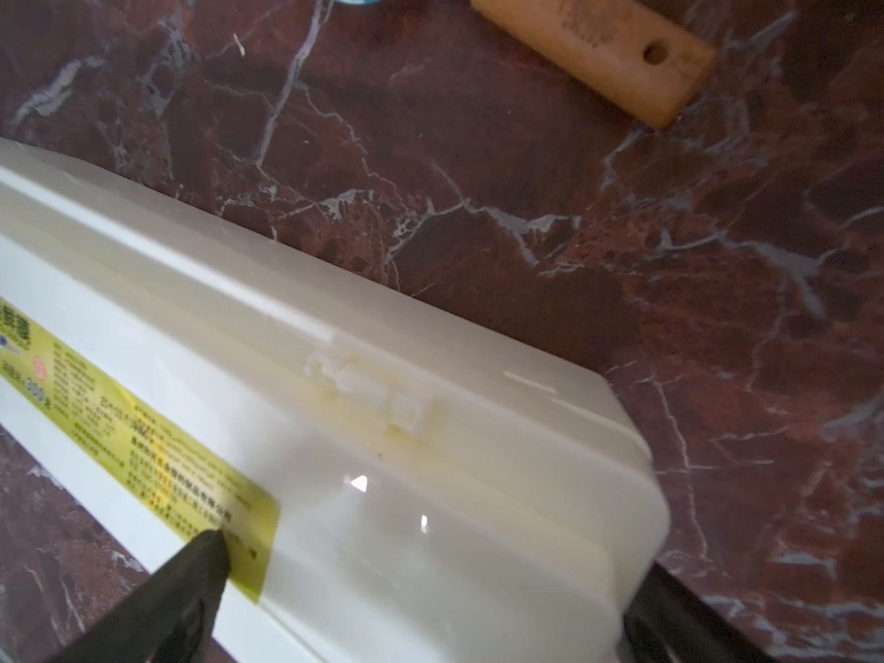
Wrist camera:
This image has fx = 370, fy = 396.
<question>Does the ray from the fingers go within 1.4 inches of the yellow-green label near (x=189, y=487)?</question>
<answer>No</answer>
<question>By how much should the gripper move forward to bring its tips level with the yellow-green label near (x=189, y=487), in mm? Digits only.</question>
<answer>9</answer>
